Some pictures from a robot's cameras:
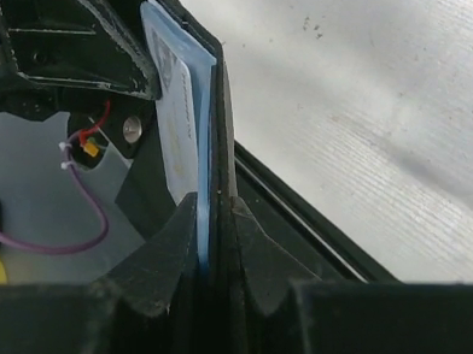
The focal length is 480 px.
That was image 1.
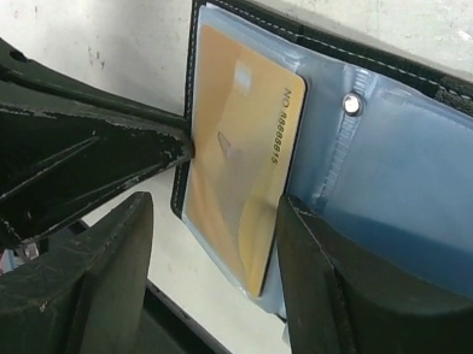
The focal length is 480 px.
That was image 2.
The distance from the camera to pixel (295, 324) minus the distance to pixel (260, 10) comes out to -0.034 meters.
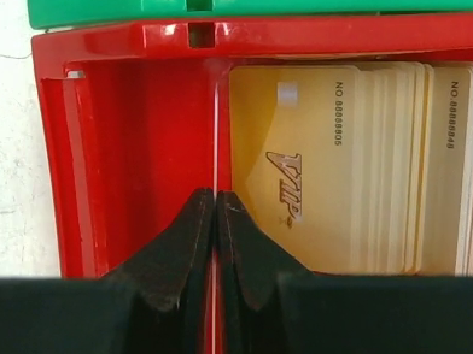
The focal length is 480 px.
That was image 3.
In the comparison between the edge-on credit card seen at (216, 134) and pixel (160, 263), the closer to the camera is pixel (160, 263).
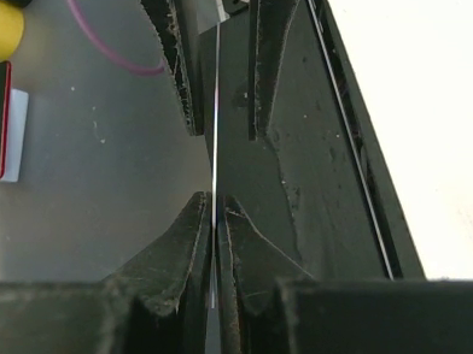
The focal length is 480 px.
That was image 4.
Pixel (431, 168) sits 0.360 meters from the camera.
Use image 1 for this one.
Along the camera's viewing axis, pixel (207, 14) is 0.440 meters out.
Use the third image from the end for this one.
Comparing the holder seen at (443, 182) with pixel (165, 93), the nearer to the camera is the holder seen at (443, 182).
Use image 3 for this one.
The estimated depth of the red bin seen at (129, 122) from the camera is 0.196 meters.
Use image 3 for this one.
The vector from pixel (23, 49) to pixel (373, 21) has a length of 0.140 meters.
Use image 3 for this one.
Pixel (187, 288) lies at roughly 0.078 meters from the camera.
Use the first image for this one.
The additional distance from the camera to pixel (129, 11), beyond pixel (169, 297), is 0.140 meters.
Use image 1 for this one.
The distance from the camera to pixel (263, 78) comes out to 0.402 meters.
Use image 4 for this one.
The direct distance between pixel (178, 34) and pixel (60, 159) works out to 0.495 meters.
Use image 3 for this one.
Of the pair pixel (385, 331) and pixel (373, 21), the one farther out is pixel (373, 21).
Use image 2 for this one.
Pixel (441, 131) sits 0.108 meters from the camera.
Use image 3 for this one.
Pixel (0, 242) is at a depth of 0.210 meters.
